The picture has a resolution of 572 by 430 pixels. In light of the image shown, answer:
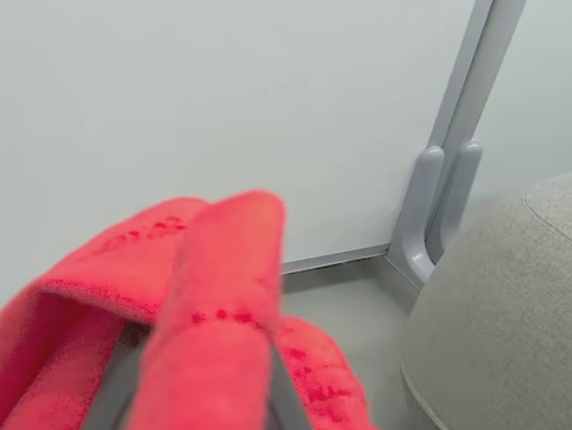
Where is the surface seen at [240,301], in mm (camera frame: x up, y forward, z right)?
(-11, 73, -6)

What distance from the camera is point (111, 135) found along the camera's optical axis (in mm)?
565

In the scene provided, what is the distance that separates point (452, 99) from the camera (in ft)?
2.615

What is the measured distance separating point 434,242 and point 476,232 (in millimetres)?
348

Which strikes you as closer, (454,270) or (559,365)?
(559,365)

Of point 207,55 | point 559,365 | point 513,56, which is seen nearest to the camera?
point 559,365

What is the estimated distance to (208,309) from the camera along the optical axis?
71mm

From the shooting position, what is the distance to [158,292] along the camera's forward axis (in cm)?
7.9

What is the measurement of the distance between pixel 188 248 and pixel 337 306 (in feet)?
2.618

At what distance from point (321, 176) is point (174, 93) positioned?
240 mm

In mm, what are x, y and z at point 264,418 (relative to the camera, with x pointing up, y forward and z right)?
(-24, 67, -2)

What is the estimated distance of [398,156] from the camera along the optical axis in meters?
0.799

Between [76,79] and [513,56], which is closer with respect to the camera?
[76,79]

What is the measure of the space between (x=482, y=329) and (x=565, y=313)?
0.236ft

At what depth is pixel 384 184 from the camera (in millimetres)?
814

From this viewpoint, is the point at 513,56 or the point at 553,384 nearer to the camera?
the point at 553,384

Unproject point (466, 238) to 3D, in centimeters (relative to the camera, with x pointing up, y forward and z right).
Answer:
(-2.2, 56.6, 16.3)

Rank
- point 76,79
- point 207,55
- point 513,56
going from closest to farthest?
point 76,79 < point 207,55 < point 513,56

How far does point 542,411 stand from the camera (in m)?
0.473

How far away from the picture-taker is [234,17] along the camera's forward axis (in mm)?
571

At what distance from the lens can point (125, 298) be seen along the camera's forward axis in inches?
3.10

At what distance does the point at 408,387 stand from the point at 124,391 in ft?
1.891

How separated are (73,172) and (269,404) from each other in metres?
0.542
